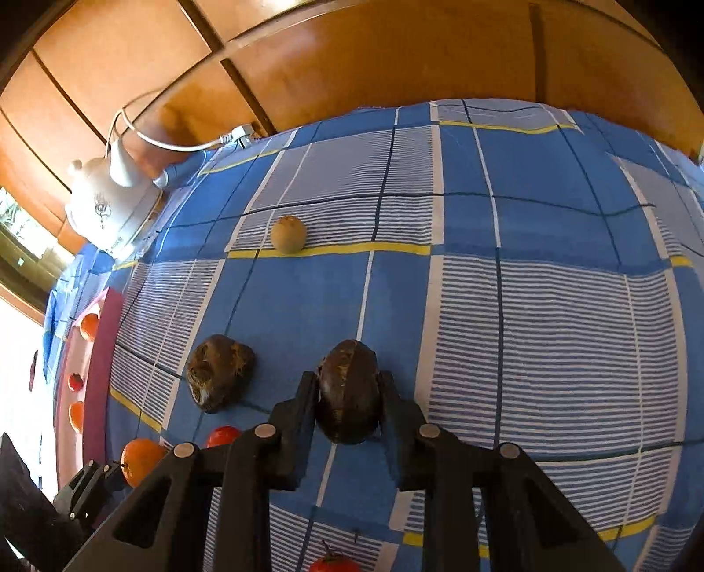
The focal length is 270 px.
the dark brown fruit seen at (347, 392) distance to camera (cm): 9
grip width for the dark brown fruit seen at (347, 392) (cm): 2
